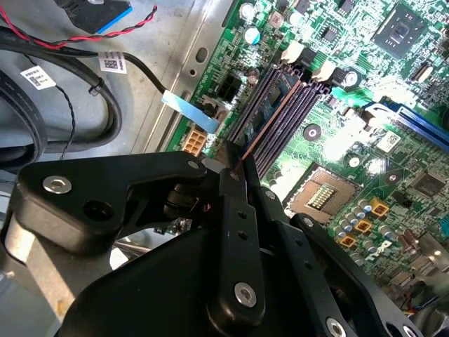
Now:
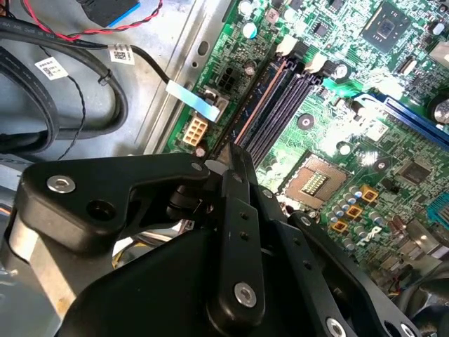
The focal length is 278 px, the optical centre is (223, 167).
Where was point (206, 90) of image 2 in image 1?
[205, 100]
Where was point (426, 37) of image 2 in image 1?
[444, 42]
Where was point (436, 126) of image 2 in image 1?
out of view
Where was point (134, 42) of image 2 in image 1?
[127, 49]
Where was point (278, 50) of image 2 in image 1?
[283, 57]
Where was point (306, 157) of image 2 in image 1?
[313, 170]
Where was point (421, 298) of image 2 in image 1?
[437, 319]
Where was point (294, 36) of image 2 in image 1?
[300, 41]
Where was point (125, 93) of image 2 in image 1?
[119, 104]
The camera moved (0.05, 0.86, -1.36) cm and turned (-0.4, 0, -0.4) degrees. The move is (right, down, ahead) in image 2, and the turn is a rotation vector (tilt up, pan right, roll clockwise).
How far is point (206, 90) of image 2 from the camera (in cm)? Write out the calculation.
Same point in image 1: (205, 100)
Lens distortion: small
Without the rotation = (205, 100) rotated by (0.4, 0, 0.4) degrees = (205, 98)
Disparity in y = 98 - 90 = 8 px, too small to triangulate
Depth: about 17.6 cm
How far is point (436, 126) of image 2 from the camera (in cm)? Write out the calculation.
Same point in image 1: out of view, so can't triangulate
Depth: about 19.8 cm
